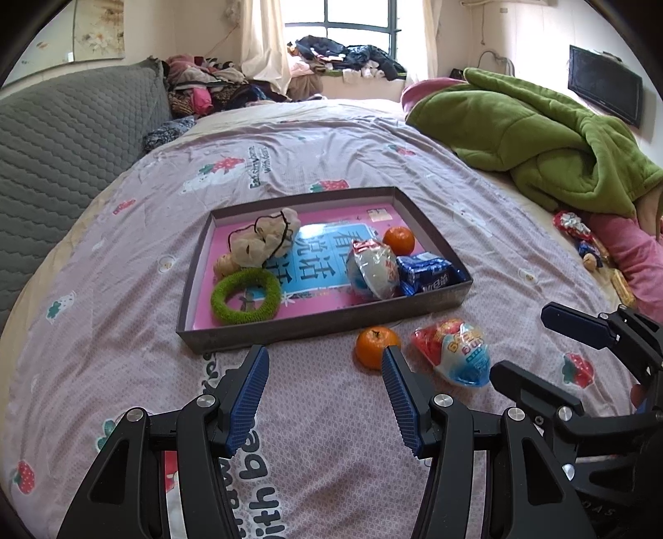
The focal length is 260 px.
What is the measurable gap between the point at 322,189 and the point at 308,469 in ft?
1.41

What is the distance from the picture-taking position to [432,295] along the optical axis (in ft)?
0.77

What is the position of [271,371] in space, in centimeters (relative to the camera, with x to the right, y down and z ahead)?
(-4.9, 7.7, 21.4)

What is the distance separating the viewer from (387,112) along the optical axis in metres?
1.02

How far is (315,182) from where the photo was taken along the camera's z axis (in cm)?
46.7

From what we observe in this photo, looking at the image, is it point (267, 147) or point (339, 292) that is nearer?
point (339, 292)

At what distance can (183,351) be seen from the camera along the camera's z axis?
0.737ft

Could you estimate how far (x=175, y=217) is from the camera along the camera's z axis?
0.40m

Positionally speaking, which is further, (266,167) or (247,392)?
(266,167)

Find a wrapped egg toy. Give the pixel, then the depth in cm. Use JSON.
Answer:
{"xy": [371, 270], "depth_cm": 23.5}

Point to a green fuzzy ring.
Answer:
[245,295]

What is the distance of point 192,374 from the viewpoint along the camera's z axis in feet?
0.69

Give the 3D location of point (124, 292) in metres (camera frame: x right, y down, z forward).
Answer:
(-0.280, 0.011, 0.273)

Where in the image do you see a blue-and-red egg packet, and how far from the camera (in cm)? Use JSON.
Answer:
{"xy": [456, 357], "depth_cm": 17.1}

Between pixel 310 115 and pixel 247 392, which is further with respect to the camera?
pixel 310 115

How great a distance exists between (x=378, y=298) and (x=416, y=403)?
163 millimetres

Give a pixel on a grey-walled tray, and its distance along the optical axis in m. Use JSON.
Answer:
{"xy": [323, 321], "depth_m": 0.227}

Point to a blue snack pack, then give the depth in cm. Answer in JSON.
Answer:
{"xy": [427, 274], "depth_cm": 23.5}

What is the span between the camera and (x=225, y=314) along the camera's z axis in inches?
9.08

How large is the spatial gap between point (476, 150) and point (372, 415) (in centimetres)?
72.0

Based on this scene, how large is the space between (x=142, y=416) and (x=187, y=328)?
0.601 ft

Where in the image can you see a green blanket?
(539,133)

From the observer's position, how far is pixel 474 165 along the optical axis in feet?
1.81
